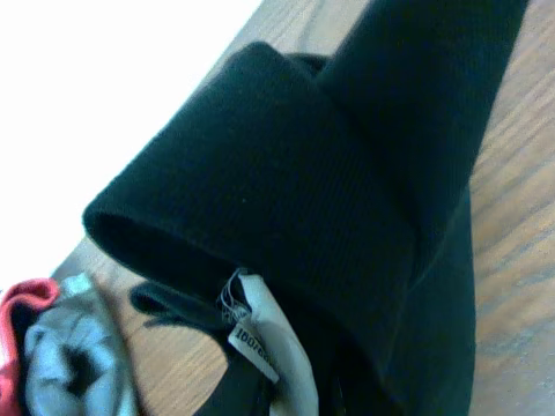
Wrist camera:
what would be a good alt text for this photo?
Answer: a close-up of dark folded fabric with a small label on a wood-grain surface, next to some red and grey-blue cloth.
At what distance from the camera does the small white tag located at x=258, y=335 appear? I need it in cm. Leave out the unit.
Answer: 7.4
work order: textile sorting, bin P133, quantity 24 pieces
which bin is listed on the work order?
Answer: bin P133
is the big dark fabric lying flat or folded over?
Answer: folded
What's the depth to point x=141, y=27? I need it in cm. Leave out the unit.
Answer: 34.0
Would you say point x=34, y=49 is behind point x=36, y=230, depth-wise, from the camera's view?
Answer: No.
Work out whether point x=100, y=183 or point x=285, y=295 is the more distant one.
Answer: point x=100, y=183
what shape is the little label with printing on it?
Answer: a small rectangle
